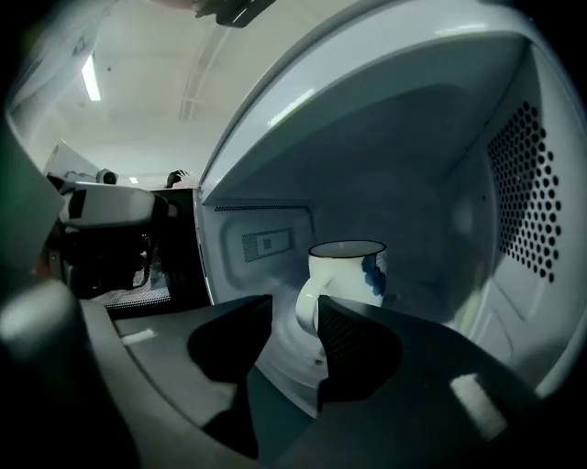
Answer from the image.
How far are the surface at (227,108) and the surface at (182,129) from each other? Give it in centimetres. A rough figure will do. Reply in plain English. -> It comes to 109 centimeters.
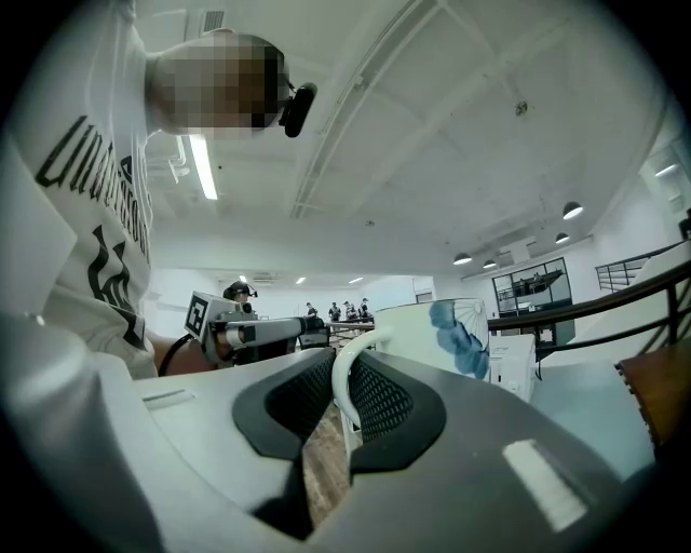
How far are the surface at (273,175) and the surface at (251,219) from each other? Give it in centimetres. A rough figure will do. Reply in plain English. -> It comes to 126 centimeters.
